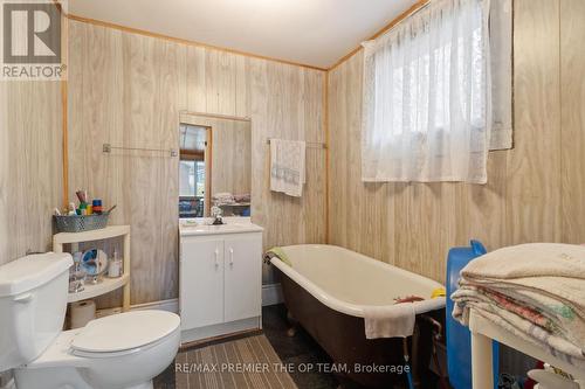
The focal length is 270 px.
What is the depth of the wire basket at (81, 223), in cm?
180.5
